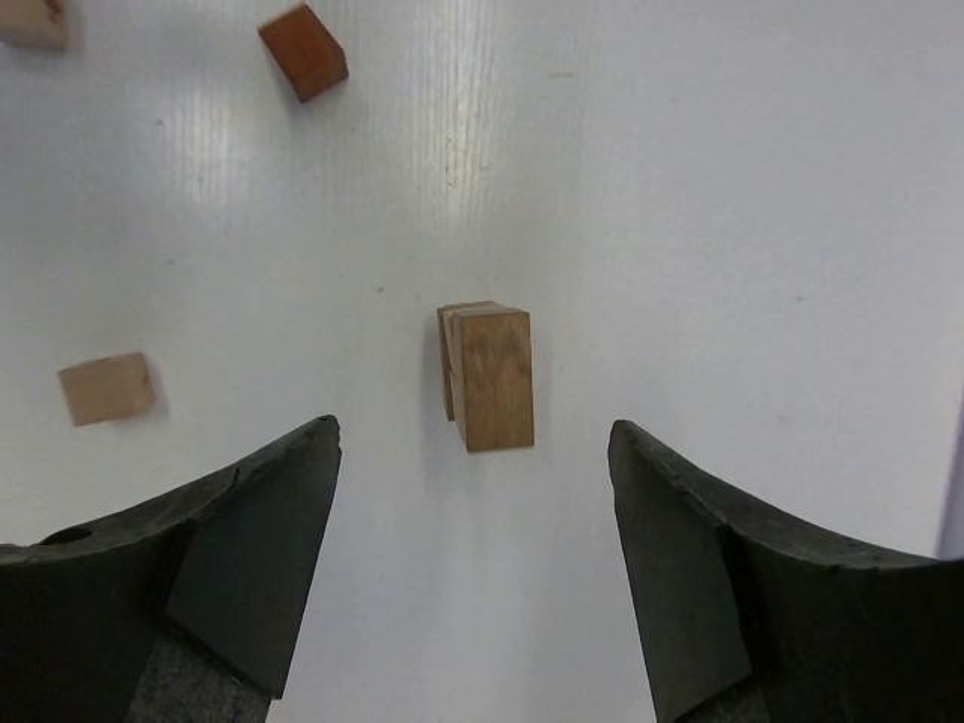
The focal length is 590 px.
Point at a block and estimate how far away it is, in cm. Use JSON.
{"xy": [309, 56], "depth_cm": 28.4}
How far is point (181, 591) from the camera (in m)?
0.07
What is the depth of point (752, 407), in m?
0.39
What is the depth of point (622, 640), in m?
0.40
